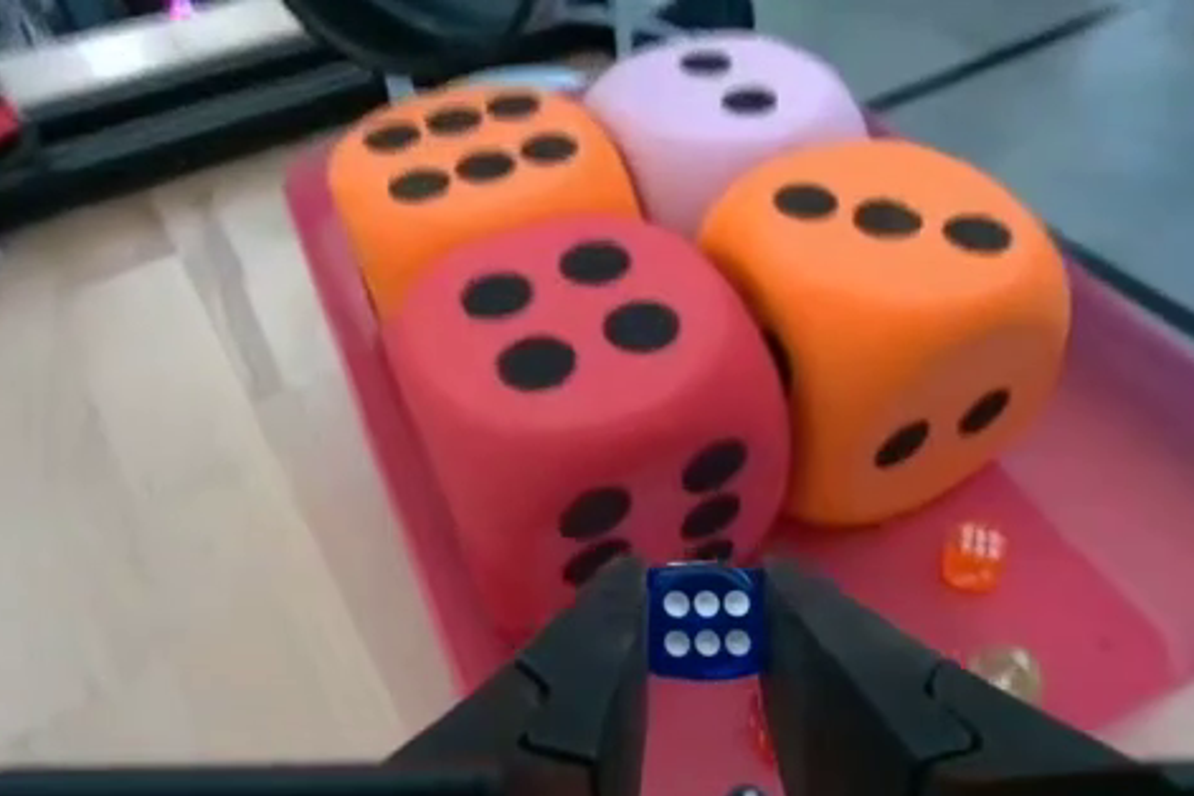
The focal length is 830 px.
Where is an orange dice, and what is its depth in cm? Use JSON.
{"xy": [893, 262], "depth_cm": 19.3}
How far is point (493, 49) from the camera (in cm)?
29.1
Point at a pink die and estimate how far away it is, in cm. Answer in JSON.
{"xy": [718, 100], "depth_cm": 24.5}
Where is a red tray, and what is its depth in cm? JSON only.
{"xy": [1190, 523], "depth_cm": 23.2}
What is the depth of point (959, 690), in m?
0.069
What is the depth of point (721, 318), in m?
0.180
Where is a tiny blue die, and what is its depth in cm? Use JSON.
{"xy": [706, 597], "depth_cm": 10.3}
